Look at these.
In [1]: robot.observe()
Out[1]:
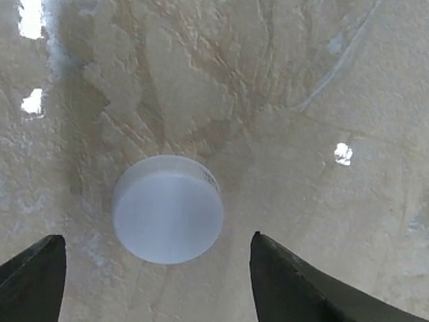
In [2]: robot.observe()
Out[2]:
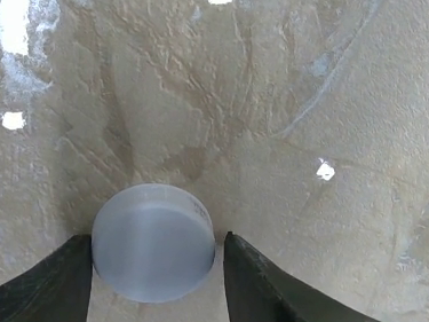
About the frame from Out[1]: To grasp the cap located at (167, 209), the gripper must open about 3.8 cm.
